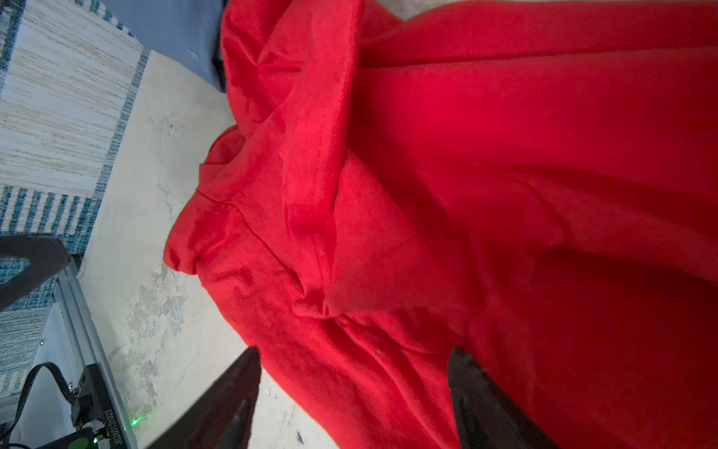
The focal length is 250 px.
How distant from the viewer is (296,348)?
155mm

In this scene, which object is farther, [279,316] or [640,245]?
[279,316]

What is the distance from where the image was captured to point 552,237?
0.11m

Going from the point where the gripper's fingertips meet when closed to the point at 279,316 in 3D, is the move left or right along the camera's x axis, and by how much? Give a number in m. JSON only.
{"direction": "left", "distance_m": 0.048}

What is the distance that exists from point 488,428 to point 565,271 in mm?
75

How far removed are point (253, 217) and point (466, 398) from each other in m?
0.17

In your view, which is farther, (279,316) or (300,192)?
(279,316)

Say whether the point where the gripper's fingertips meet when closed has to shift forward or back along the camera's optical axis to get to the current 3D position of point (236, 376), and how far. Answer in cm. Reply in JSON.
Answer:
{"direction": "back", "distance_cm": 1.7}

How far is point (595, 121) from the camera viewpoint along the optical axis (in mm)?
103

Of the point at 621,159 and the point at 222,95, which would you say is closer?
the point at 621,159

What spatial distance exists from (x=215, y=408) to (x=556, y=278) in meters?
0.13

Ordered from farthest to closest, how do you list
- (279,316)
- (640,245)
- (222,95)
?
(222,95), (279,316), (640,245)

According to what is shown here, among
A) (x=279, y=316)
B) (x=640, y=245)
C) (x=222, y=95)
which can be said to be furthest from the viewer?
(x=222, y=95)

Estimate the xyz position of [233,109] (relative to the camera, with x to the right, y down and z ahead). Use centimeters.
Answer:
(-8.8, -7.7, 18.4)

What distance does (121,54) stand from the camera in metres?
0.37

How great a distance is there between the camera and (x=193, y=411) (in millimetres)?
65

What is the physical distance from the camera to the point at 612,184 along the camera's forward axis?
103mm

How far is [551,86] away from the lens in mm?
106

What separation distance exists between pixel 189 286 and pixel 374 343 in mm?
206

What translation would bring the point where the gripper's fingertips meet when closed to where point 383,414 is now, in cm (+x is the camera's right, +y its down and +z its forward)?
(1.6, 4.2, 3.6)

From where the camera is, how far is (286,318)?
164 millimetres

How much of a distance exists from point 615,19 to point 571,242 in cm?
9.1

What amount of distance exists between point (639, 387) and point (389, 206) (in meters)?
0.12

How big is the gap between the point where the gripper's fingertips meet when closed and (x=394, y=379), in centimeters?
4.7

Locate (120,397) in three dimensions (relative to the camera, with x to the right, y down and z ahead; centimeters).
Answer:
(-27.2, 19.0, 29.2)

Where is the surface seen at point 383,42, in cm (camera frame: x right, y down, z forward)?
(1.7, -9.6, 14.3)

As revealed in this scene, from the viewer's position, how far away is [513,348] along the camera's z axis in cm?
11.1
